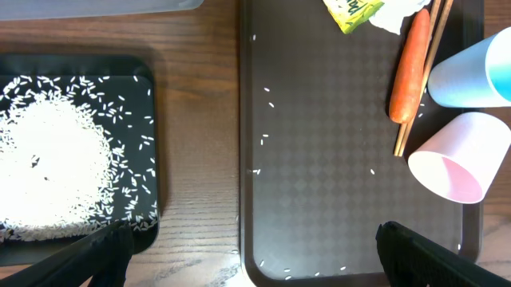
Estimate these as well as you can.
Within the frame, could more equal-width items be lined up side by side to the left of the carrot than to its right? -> yes
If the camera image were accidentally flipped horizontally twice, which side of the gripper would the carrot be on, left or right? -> right
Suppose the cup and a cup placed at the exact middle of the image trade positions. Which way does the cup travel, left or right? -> right
